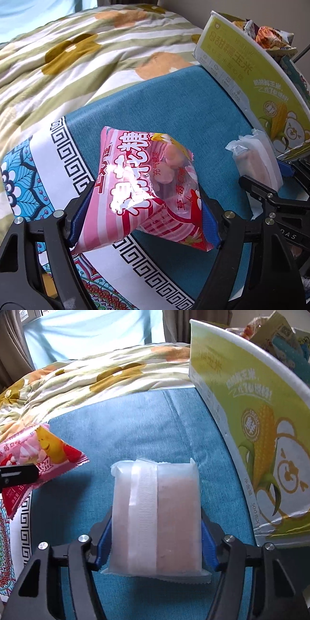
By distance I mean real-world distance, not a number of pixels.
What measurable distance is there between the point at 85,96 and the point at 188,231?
1.338ft

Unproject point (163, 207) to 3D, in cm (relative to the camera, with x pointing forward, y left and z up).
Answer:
(7.5, -0.5, -2.7)

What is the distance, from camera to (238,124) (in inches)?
9.38

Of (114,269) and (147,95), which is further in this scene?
(147,95)

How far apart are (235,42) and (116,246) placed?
1.097 ft

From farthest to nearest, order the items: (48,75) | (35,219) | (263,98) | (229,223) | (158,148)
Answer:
(48,75)
(263,98)
(35,219)
(158,148)
(229,223)

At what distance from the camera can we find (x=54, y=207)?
0.137 metres

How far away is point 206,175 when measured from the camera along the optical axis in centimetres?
19.4

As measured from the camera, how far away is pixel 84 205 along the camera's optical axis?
7.6 centimetres

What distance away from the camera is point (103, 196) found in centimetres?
7.4

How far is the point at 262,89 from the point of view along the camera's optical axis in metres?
0.181

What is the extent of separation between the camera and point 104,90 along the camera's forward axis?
1.234 feet

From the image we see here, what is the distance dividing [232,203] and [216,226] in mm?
147

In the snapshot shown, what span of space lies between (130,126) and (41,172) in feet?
0.429

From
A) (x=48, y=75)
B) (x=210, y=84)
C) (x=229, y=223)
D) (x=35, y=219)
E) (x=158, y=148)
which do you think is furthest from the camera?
(x=48, y=75)

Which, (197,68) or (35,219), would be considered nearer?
(35,219)

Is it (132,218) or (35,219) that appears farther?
(35,219)

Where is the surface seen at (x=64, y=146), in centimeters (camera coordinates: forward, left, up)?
(16.3, 11.2, 0.9)

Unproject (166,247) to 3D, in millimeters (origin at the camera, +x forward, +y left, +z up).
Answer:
(154, -16, -110)

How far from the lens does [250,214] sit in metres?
0.189

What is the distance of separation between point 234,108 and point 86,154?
0.262 metres

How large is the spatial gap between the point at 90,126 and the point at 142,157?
0.401 feet

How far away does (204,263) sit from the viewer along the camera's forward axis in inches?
6.09
